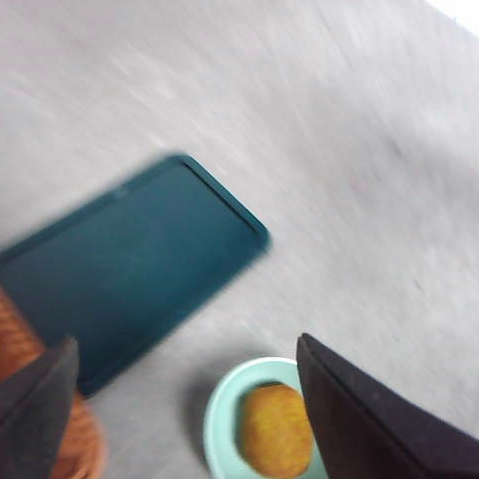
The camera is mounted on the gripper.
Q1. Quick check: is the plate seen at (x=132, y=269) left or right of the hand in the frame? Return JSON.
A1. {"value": "left"}

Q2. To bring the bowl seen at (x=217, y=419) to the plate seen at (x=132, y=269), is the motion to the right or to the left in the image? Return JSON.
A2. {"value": "left"}

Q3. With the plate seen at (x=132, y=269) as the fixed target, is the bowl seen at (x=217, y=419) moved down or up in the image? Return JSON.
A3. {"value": "up"}

